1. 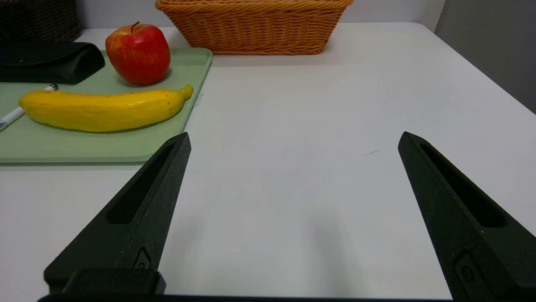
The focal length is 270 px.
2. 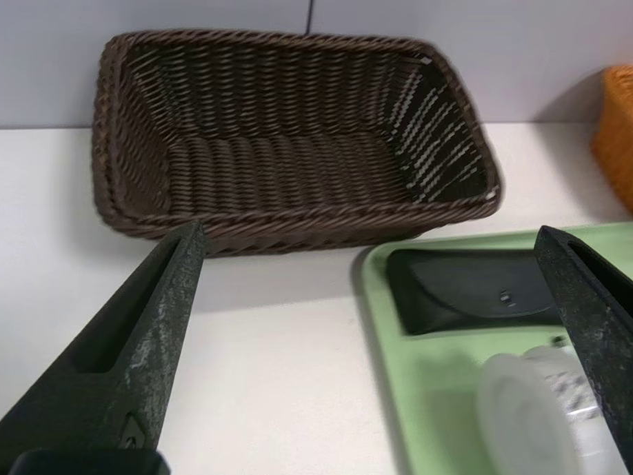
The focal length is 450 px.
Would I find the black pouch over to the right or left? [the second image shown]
right
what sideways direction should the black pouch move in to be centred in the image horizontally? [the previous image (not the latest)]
right
